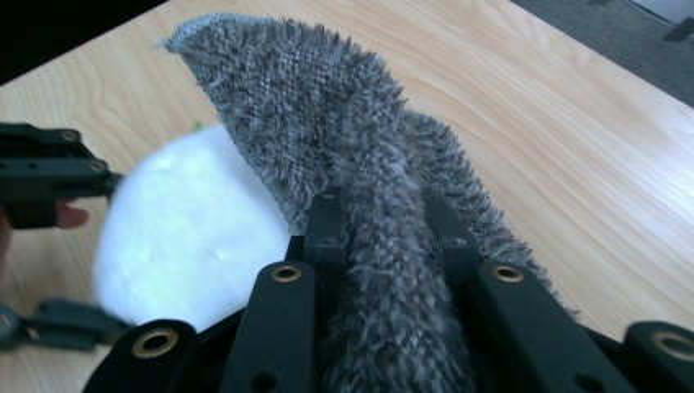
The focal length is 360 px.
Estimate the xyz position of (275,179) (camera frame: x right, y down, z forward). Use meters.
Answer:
(-0.021, -0.005, 0.105)

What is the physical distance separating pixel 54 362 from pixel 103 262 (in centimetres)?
14.4

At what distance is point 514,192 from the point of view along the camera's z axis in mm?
244

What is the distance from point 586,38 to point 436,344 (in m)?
1.426

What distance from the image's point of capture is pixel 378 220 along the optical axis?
0.079 metres

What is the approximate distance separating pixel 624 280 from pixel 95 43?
0.488 metres

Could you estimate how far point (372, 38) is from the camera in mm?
322

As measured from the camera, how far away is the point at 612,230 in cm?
22.6

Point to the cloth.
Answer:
(344, 164)

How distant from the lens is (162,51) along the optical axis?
34.0cm

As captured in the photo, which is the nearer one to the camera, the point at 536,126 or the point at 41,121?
the point at 536,126

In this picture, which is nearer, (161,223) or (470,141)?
(161,223)

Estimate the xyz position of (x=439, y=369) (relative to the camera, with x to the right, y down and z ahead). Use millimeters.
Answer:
(17, 31, 63)

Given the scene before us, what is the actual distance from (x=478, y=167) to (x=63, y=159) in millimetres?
245

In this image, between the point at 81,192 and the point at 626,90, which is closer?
the point at 81,192

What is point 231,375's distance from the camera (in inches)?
1.89

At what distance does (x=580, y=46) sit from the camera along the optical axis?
297mm

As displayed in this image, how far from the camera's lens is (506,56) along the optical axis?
0.981 ft
